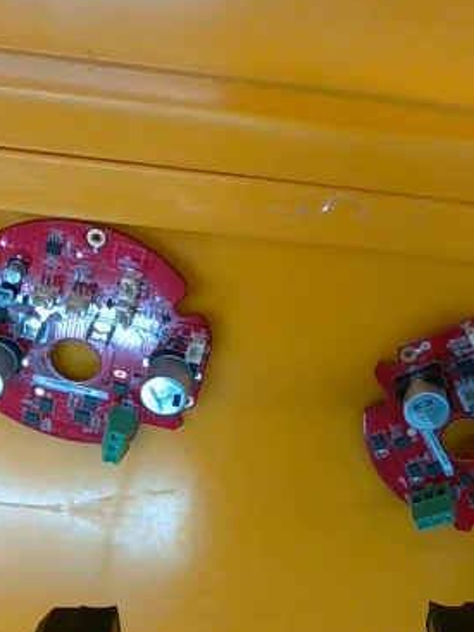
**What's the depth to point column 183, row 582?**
around 29 cm

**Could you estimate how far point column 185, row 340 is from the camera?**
around 24 cm

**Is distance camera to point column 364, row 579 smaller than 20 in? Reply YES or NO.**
YES

